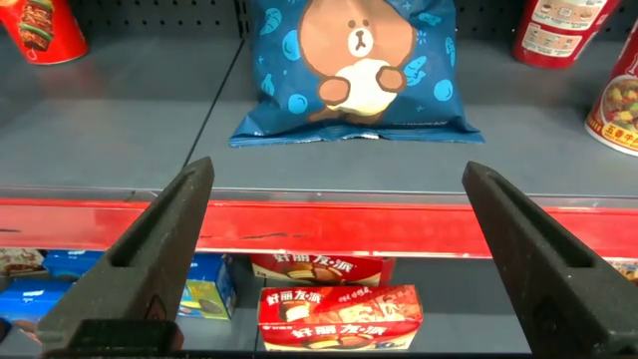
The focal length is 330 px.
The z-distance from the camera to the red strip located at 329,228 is 9.5 inches.
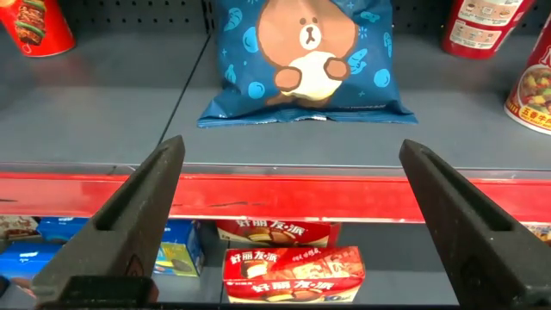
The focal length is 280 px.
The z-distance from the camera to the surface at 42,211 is 10.0 inches.
